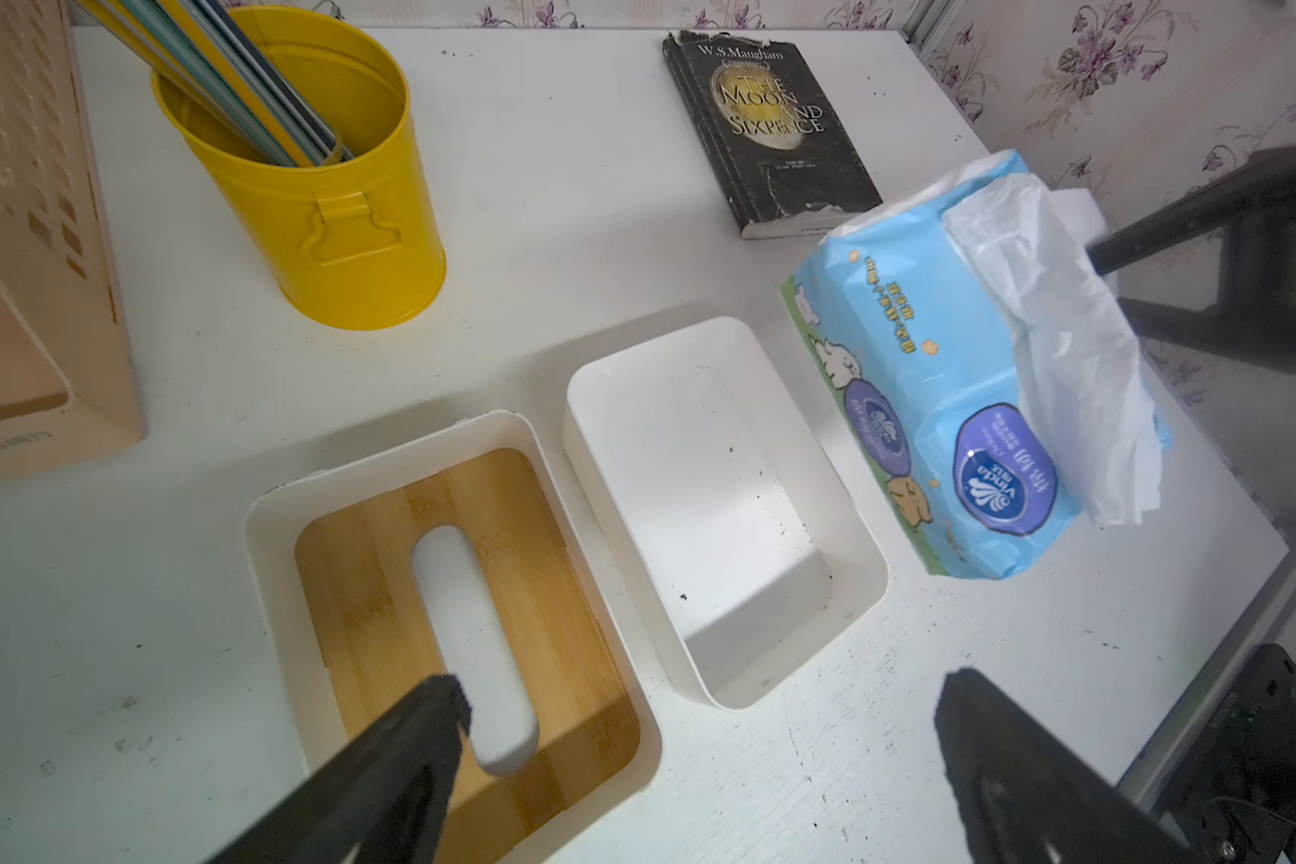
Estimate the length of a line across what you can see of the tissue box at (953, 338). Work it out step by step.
Actual span ≈ 12.7 cm
Edges: (890, 204), (1050, 543)
Span in the image = √((1050 − 890)² + (543 − 204)²) = 375 px
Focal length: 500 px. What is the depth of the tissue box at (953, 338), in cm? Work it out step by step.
Depth = focal length × actual span / span in the image = 500 × 12.7 / 375 = 16.9 cm
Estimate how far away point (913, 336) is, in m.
0.18
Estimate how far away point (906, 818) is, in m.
0.29
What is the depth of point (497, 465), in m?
0.29
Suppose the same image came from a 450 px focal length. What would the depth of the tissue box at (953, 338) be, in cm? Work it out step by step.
Depth = focal length × actual span / span in the image = 450 × 12.7 / 375 = 15.2 cm
